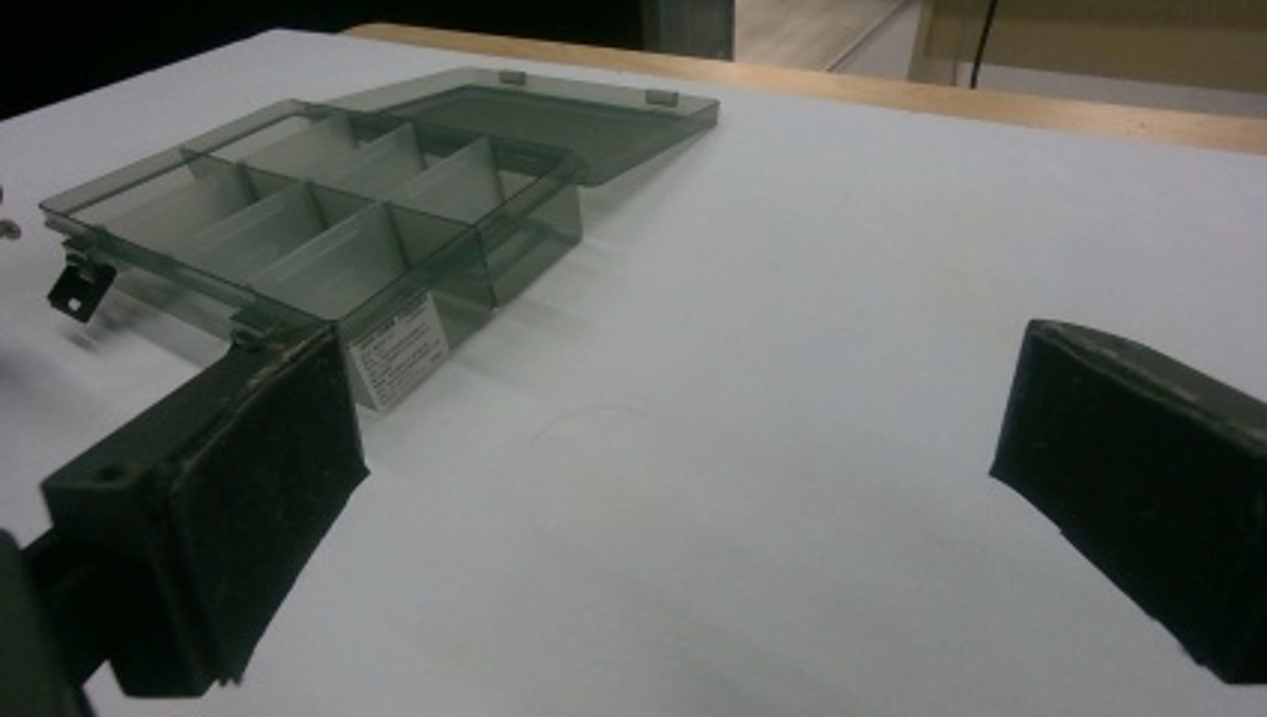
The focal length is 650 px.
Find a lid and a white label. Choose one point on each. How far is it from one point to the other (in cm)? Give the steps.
Lid: pixel (608, 123), depth ≈ 39.5 cm
White label: pixel (398, 351), depth ≈ 22.0 cm
Gap in the image plane ≈ 15.4 cm
Depth gap = 39.5 - 22.0 = 17.5 cm
Distance = √(gap in the image plane² + depth gap²) = √(15.4² + 17.5²) = 23.3 cm
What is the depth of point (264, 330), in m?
0.210
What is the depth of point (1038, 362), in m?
0.082
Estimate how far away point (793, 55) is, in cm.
251.9
